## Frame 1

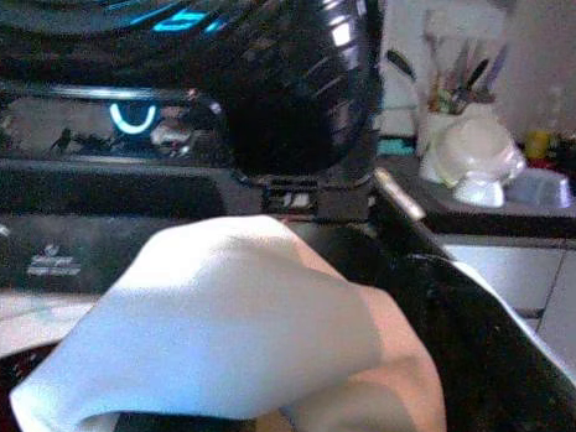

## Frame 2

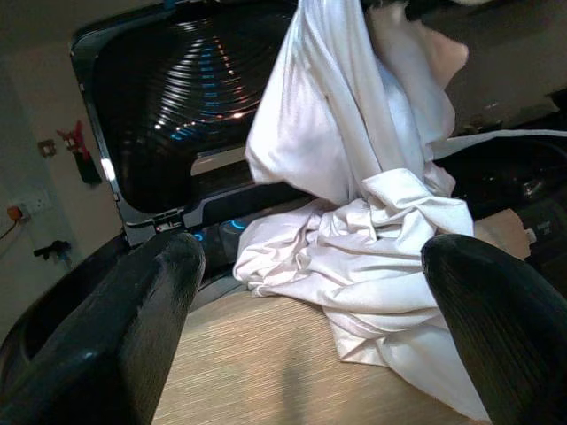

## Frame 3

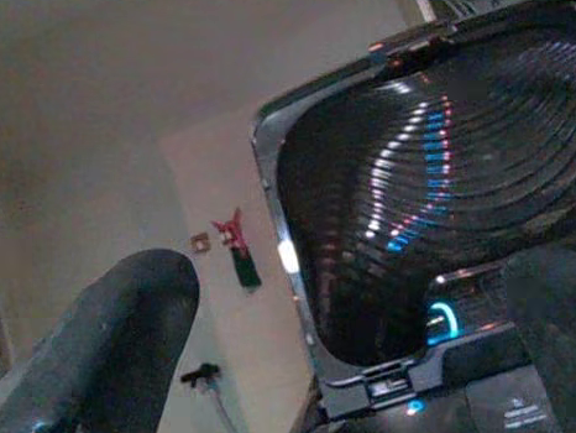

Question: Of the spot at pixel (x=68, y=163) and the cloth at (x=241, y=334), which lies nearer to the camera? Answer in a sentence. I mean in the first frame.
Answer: Comparing the spot at pixel (x=68, y=163) with the cloth at (x=241, y=334), the nearer to the camera is the cloth at (x=241, y=334).

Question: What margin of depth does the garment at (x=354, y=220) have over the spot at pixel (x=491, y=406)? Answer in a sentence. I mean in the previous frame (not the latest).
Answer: Subtracting the depth of the spot at pixel (x=491, y=406) from that of the garment at (x=354, y=220) gives 194 mm.

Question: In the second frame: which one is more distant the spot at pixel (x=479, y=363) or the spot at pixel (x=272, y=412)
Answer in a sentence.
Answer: Comparing the spot at pixel (x=272, y=412) and the spot at pixel (x=479, y=363), the more distant object is the spot at pixel (x=272, y=412).

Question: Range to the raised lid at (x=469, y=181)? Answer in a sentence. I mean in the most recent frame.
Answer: The distance between the lens and the raised lid at (x=469, y=181) is 547 mm.

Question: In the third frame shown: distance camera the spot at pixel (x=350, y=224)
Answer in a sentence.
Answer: The picture puts the spot at pixel (x=350, y=224) at a depth of 568 mm.

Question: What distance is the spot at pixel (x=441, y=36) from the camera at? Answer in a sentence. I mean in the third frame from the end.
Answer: From the look of it, the spot at pixel (x=441, y=36) is 1101 mm from the camera.

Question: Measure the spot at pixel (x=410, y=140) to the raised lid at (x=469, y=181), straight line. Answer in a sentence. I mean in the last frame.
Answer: The direct distance between the spot at pixel (x=410, y=140) and the raised lid at (x=469, y=181) works out to 83 mm.

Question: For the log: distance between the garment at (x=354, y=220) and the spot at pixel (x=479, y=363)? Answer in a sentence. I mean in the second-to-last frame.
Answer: The actual distance between the garment at (x=354, y=220) and the spot at pixel (x=479, y=363) is close to 193 mm.

